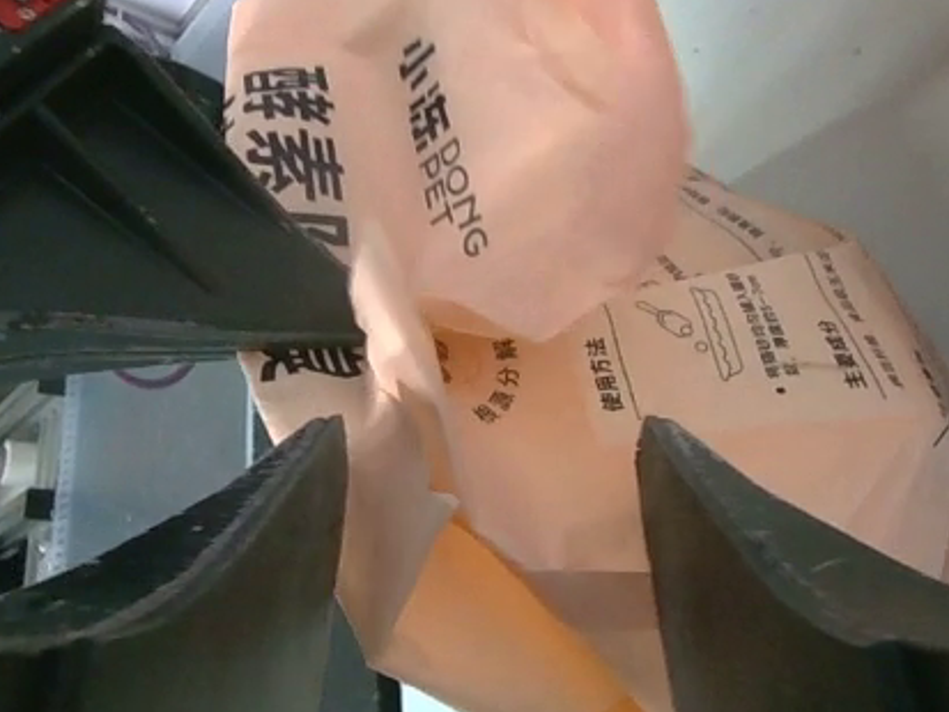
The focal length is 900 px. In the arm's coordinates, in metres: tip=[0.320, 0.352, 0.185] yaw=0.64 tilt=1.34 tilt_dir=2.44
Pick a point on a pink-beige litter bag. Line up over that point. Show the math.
Pink-beige litter bag: pixel (706, 306)
Spot straight below the gripper: (910, 531)
Gap right in the image ≈ 0.002 m
Gap up in the image ≈ 0.041 m
Image right, in the arm's axes = (cos(yaw), sin(yaw)) = (cos(0.64), sin(0.64)) = (0.802, 0.597)
Image up, in the arm's axes = (-sin(yaw), cos(yaw)) = (-0.597, 0.802)
Move = gap right × image right + gap up × image up = 0.002 × (0.802, 0.597) + 0.041 × (-0.597, 0.802) = (-0.023, 0.034) m
Target = tip + move = (0.320, 0.352) + (-0.023, 0.034) = (0.297, 0.386) m
Distance to move = √((-0.023)² + 0.034²) = 0.041 m
Already lined up (within 0.02 m)? 0.041 ≥ 0.02, so no
